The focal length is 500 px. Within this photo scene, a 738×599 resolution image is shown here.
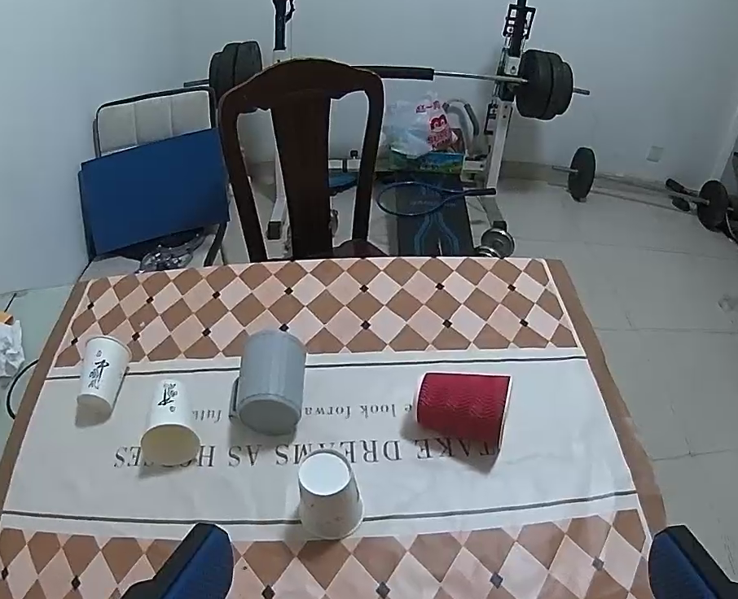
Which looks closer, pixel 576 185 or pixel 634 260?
pixel 634 260

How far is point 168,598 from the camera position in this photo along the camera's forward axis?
0.08 meters

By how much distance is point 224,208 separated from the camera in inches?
59.09

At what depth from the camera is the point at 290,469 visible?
574 mm

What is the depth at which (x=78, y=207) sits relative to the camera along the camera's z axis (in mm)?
1365

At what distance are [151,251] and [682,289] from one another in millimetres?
2221

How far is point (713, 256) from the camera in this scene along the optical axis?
90.65 inches

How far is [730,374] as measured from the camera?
5.391 ft

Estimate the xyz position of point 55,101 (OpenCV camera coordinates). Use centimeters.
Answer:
(-88.9, -59.2, 113.7)

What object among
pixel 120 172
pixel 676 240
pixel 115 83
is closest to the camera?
pixel 120 172

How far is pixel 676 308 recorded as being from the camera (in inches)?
76.50

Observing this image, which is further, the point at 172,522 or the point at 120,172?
the point at 120,172

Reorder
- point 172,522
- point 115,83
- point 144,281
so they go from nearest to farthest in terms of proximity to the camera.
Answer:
1. point 172,522
2. point 144,281
3. point 115,83

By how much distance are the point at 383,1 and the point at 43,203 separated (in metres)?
1.71

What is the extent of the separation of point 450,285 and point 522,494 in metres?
0.39

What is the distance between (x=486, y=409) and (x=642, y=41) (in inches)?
100.74

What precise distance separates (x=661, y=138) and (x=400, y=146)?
1.64 m

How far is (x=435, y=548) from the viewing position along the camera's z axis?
1.625ft

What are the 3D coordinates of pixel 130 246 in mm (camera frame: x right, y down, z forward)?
(-745, -190, 1445)

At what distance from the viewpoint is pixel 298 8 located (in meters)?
2.07

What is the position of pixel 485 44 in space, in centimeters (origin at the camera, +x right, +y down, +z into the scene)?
(51.9, -129.0, 222.2)

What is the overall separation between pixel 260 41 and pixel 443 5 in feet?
2.84

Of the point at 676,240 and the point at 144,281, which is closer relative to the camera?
the point at 144,281
